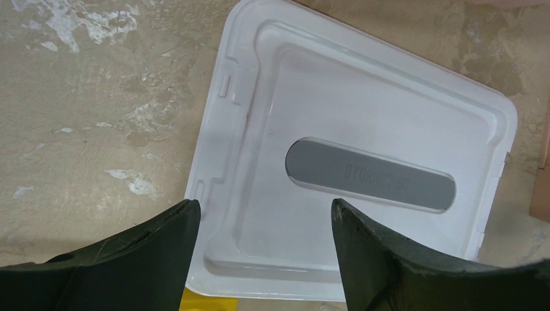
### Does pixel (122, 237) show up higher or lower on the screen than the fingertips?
lower

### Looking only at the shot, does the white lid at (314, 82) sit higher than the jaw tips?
yes

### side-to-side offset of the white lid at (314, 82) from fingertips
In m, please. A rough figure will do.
right by 0.04 m

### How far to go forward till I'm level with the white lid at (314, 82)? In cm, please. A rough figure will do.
11 cm

